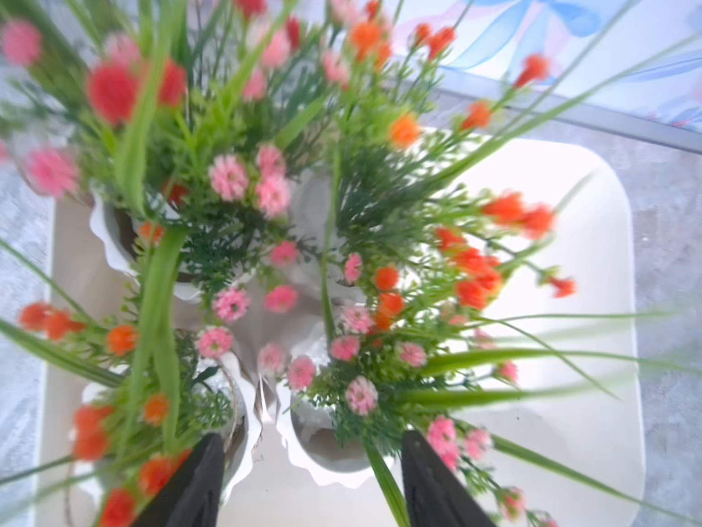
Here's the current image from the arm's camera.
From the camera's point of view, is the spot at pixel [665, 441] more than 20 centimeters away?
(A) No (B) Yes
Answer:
(B) Yes
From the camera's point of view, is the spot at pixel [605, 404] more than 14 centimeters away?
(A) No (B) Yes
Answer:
(B) Yes
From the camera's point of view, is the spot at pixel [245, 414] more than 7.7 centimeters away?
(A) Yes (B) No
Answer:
(A) Yes
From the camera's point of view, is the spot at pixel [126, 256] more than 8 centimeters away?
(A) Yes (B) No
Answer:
(A) Yes
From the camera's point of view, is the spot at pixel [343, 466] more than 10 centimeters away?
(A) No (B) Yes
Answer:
(B) Yes
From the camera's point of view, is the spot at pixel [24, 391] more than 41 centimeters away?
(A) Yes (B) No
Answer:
(B) No
